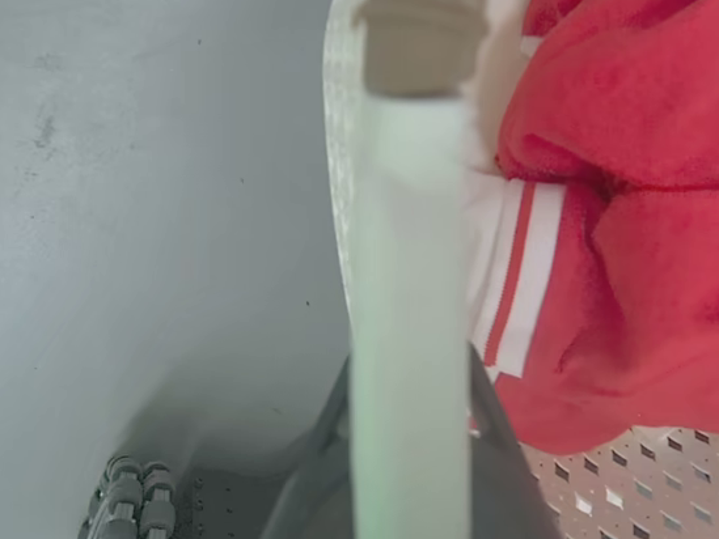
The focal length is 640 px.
[request] Depth reading at pixel (266, 96) in centimetres? Round it.
[reply] Roughly 42 centimeters.
[request] Is pixel (24, 89) further away from the camera than pixel (540, 3)? (yes/no)
[reply] Yes.
[request] Need depth of pixel (102, 221) from the camera. I need it in centimetres. Round it.
[reply] Roughly 42 centimeters.
[request] Guess how far pixel (269, 229) is from the lens. I need it in centimetres. Round it.
[reply] Roughly 45 centimeters.
[request] quick q: pixel (580, 334) under 13 centimeters from the cam? (yes/no)
[reply] No.
[request] From the camera, how far is pixel (79, 86) in centimetres? Round it.
[reply] Roughly 40 centimeters.
[request] Let me check the distance from pixel (269, 229) to pixel (24, 89). I need it in centimetres. Round it.
[reply] Roughly 16 centimeters.
